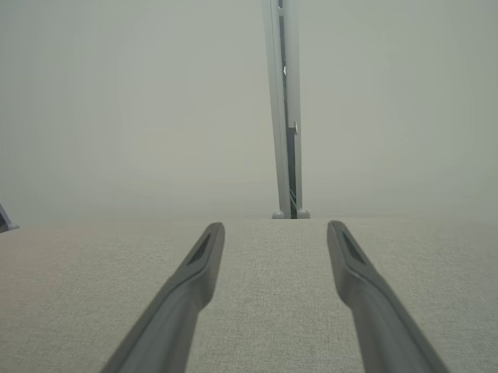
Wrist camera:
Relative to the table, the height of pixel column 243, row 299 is 0.0 centimetres.
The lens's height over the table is 21.6 centimetres.
